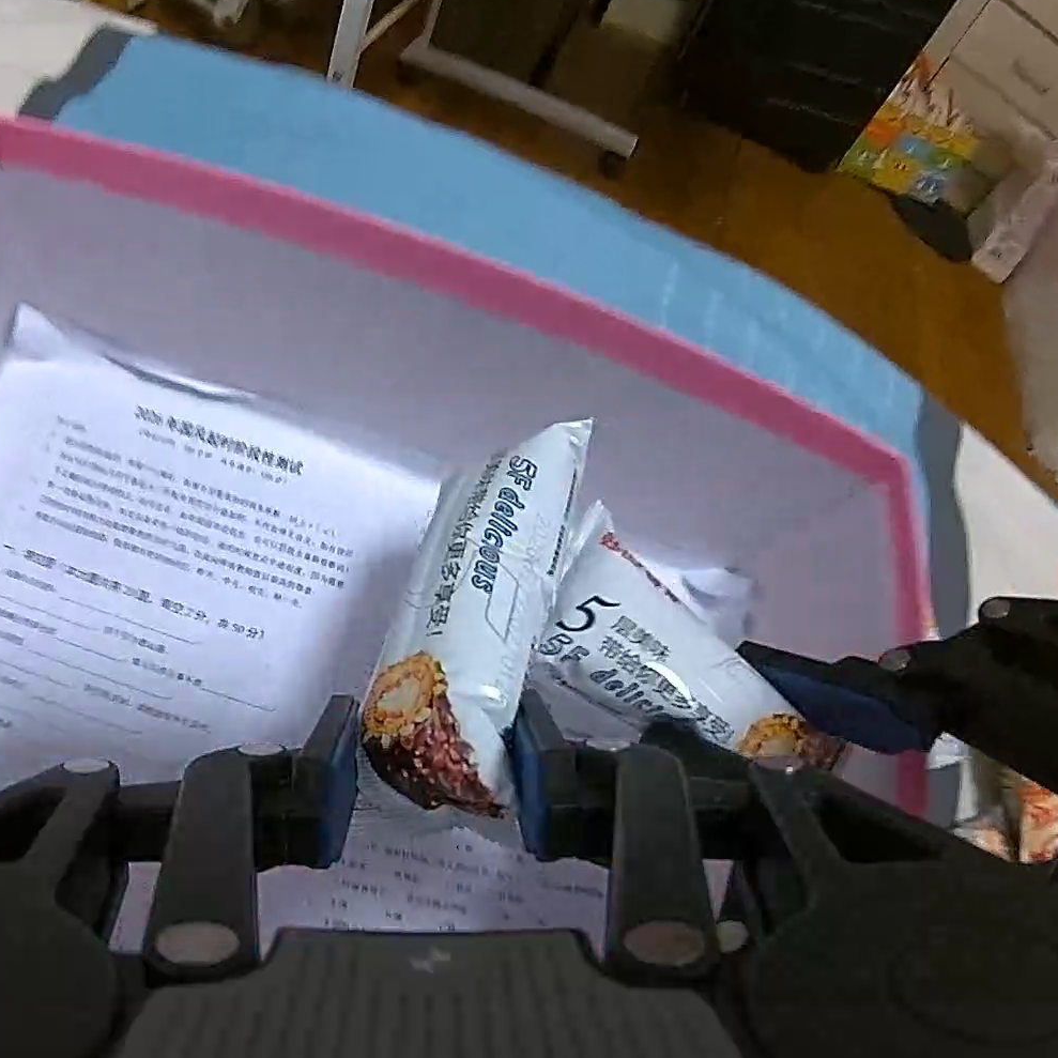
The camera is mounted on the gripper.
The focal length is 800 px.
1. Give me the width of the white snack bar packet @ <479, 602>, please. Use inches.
1.2 in
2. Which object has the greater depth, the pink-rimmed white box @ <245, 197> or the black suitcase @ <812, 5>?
the black suitcase
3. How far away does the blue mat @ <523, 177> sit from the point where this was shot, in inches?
14.9 in
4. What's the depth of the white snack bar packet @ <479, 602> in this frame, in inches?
6.0 in
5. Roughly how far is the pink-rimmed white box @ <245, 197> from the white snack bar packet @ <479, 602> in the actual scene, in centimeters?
11.5 cm
